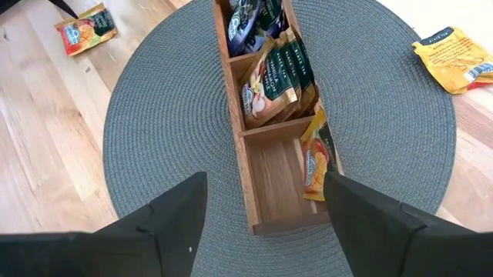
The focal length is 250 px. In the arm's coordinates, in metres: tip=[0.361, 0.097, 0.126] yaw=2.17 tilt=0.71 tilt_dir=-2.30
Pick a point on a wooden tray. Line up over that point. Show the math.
Wooden tray: at (280, 211)
Where the gripper would land: (285, 204)
Error right in the image ≈ -0.005 m
Error up in the image ≈ -0.007 m
Image right, in the arm's axes = (cos(yaw), sin(yaw)) = (cos(2.17), sin(2.17)) = (-0.564, 0.826)
Image up, in the arm's axes = (-sin(yaw), cos(yaw)) = (-0.826, -0.564)
Move = error right · image right + error up · image up = -0.005 · (-0.564, 0.826) + (-0.007) · (-0.826, -0.564) = (0.009, 0.000) m
Target = tip + move = (0.361, 0.097) + (0.009, 0.000) = (0.370, 0.097) m
Length of the move = √(0.009² + 0.000²) = 0.009 m
Lined up before moving (within 0.02 m)? 0.009 < 0.02, so yes
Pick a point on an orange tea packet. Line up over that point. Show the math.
Orange tea packet: at (316, 139)
Where the gripper would land: (285, 204)
Error right in the image ≈ 0.030 m
Error up in the image ≈ 0.047 m
Image right, in the arm's axes = (cos(yaw), sin(yaw)) = (cos(2.17), sin(2.17)) = (-0.564, 0.826)
Image up, in the arm's axes = (-sin(yaw), cos(yaw)) = (-0.826, -0.564)
Move = error right · image right + error up · image up = 0.030 · (-0.564, 0.826) + 0.047 · (-0.826, -0.564) = (-0.056, -0.002) m
Target = tip + move = (0.361, 0.097) + (-0.056, -0.002) = (0.305, 0.095) m
Length of the move = √((-0.056)² + (-0.002)²) = 0.056 m
Lined up before moving (within 0.02 m)? 0.056 ≥ 0.02, so no
